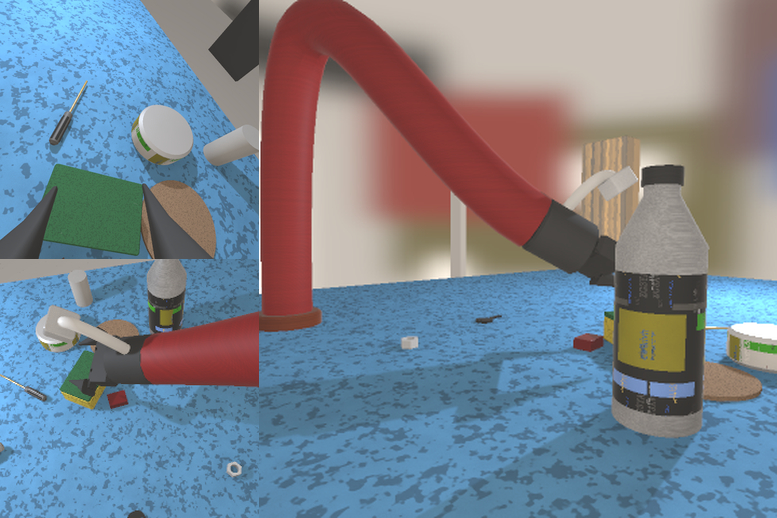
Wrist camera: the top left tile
estimated depth of the screwdriver @ (63, 122):
19.1 cm
est. distance the sponge @ (94, 211) to the screwdriver @ (63, 122):
11.1 cm
the can @ (161, 135) distance from viewpoint:
20.9 cm
the sponge @ (94, 211) camera range:
13.5 cm
distance camera to the cylinder @ (235, 145):
22.5 cm
depth reading for the spot at (221, 80):
230.6 cm
